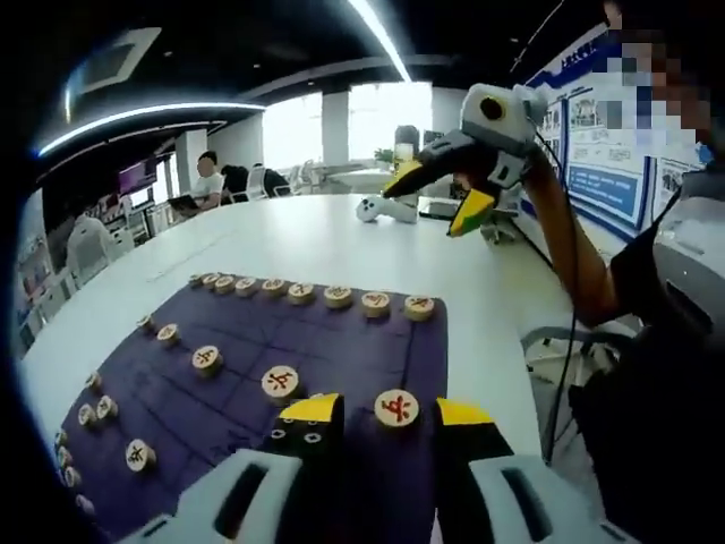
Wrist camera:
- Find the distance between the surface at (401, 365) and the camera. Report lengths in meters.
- 0.171 m
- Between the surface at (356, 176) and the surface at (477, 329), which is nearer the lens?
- the surface at (477, 329)
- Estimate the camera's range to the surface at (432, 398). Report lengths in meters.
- 0.145 m
